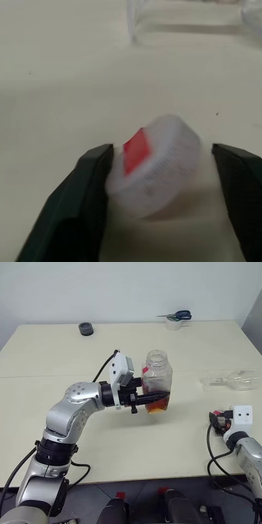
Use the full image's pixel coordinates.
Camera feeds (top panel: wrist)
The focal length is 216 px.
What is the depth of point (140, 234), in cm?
7.9
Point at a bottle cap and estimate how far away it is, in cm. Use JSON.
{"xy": [153, 163], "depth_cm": 7.1}
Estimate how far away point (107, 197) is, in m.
0.08
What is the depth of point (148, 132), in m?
0.08
